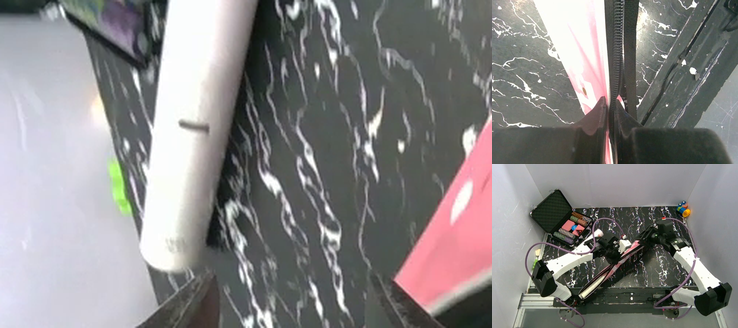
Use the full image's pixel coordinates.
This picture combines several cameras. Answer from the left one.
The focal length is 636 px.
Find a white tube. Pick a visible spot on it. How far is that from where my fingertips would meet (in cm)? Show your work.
Where the fingertips would meet: at (291, 290), depth ≈ 14.9 cm
White tube: at (211, 38), depth ≈ 47.5 cm
Forward = object depth − fingertip depth = 47.5 − 14.9 = 32.6 cm
Right of the fingertips ≈ -6.3 cm
Down from the fingertips ≈ -14.5 cm
Distance = √(forward² + right² + down²) = √(32.6² + (-6.3)² + (-14.5)²) = 36.2 cm
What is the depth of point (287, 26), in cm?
47.3
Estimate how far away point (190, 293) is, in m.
0.126
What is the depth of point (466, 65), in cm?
36.4
